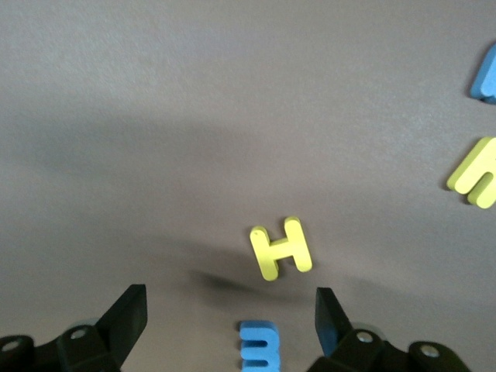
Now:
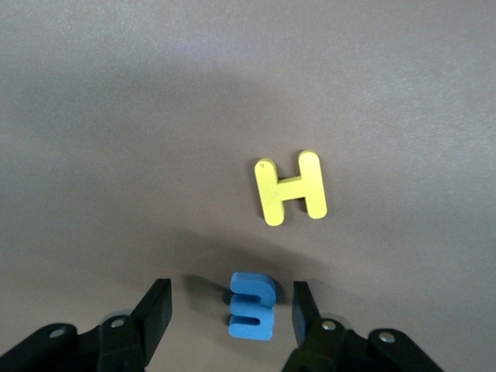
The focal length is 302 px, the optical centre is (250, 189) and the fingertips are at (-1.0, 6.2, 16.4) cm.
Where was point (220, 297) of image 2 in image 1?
[231, 344]
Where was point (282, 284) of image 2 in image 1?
[283, 328]
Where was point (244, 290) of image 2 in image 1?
[252, 336]
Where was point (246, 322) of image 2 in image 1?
[256, 364]
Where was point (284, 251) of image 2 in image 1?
[282, 300]
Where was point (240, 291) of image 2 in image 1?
[249, 338]
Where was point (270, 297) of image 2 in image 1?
[275, 342]
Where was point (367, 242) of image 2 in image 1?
[349, 286]
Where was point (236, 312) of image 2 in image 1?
[247, 356]
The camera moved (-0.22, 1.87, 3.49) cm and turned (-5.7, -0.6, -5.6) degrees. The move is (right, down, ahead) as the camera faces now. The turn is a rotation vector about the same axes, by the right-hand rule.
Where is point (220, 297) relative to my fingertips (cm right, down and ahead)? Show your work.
In image 1: (231, 344)
Lens distortion: small
Corrected for the turn = (231, 344) rotated by (5.7, 0.6, 5.6) degrees = (222, 305)
Shift in y = 305 − 297 = 8 px, too small to triangulate
Estimated depth ≈ 16.3 cm
Right of the camera = (x − centre x) × depth / focal length = (220 − 250) × 16.3 / 302 = -1.6 cm
Down from the camera = (y − centre y) × depth / focal length = (297 − 189) × 16.3 / 302 = 5.8 cm
Offset = (right, down, depth) − fingertips = (-1.6, 5.8, 16.3) − (-1.0, 6.2, 16.4) = (-0.6, -0.4, -0.1) cm
Between the fingers? yes
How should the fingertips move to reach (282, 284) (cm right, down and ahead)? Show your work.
In image 1: (283, 328)
Lens distortion: small, but the point shifts too little to triangulate reliably
Estimated depth ≈ 15.8 cm
Right of the camera = (x − centre x) × depth / focal length = (282 − 250) × 15.8 / 302 = 1.7 cm
Down from the camera = (y − centre y) × depth / focal length = (284 − 189) × 15.8 / 302 = 5.0 cm
Offset = (right, down, depth) − fingertips = (1.7, 5.0, 15.8) − (-1.0, 6.2, 16.4) = (2.7, -1.2, -0.6) cm
Between the fingers? maybe
